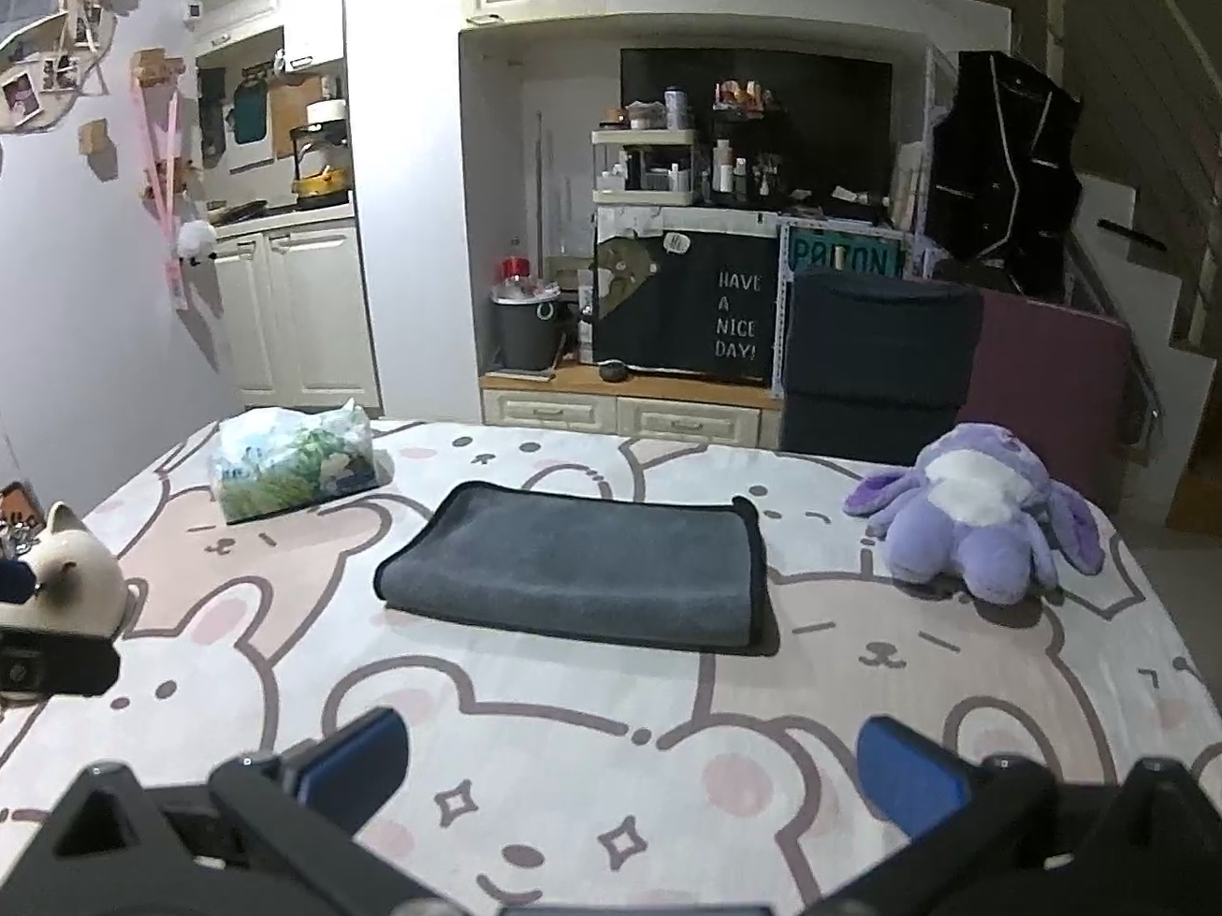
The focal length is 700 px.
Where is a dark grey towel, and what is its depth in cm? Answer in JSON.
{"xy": [501, 559], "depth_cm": 57.5}
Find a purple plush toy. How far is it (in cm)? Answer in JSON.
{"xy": [973, 503], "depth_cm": 55.1}
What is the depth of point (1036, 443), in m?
1.837
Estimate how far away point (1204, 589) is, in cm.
176.2
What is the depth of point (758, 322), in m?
2.164
